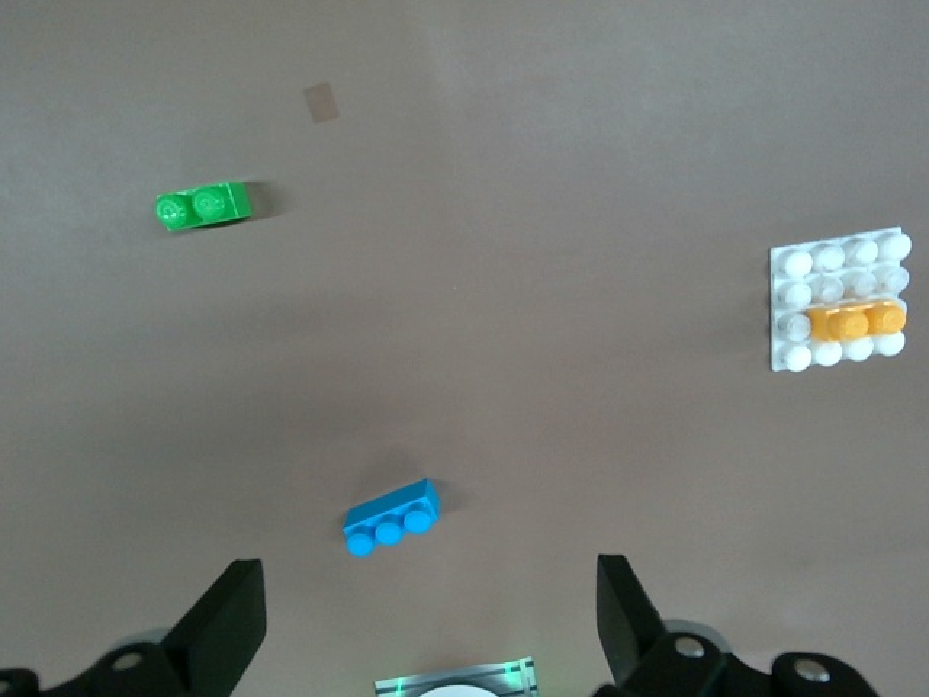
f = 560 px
How close are the fingertips to the block at <408, 508>, distance-wise? ~41.3 centimetres
